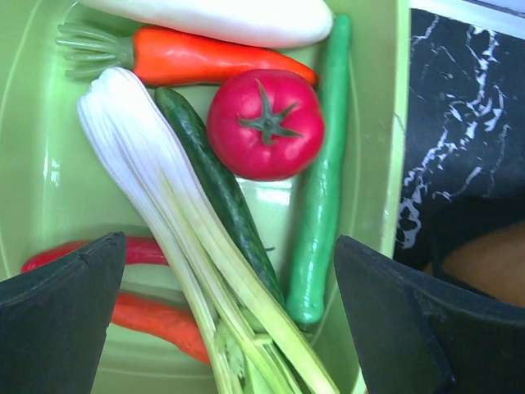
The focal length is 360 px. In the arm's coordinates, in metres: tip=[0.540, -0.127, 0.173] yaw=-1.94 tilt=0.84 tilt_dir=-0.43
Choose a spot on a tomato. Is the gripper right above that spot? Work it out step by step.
Tomato: at (265, 125)
Spot straight below the gripper: (220, 219)
Error right in the image: about 0.028 m
Error up in the image: about 0.063 m
Image right, in the arm's axes = (cos(yaw), sin(yaw)) = (cos(-1.94), sin(-1.94)) = (-0.361, -0.933)
Image up, in the arm's axes = (-sin(yaw), cos(yaw)) = (0.933, -0.361)
Move = error right * image right + error up * image up = 0.028 * (-0.361, -0.933) + 0.063 * (0.933, -0.361) = (0.049, -0.049) m
Goal = tip + move = (0.540, -0.127) + (0.049, -0.049) = (0.589, -0.176) m
Distance to move = sqrt(0.049^2 + (-0.049)^2) = 0.069 m
Lined up (within 0.02 m)? 0.069 >= 0.02, so no
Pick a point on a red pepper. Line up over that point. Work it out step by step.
Red pepper: at (144, 254)
Spot straight below the gripper: (220, 219)
Error right in the image: about -0.058 m
Error up in the image: about -0.029 m
Image right, in the arm's axes = (cos(yaw), sin(yaw)) = (cos(-1.94), sin(-1.94)) = (-0.361, -0.933)
Image up, in the arm's axes = (-sin(yaw), cos(yaw)) = (0.933, -0.361)
Move = error right * image right + error up * image up = -0.058 * (-0.361, -0.933) + (-0.029) * (0.933, -0.361) = (-0.006, 0.065) m
Goal = tip + move = (0.540, -0.127) + (-0.006, 0.065) = (0.534, -0.062) m
Distance to move = sqrt((-0.006)^2 + 0.065^2) = 0.065 m
Already lined up (within 0.02 m)? 0.065 >= 0.02, so no
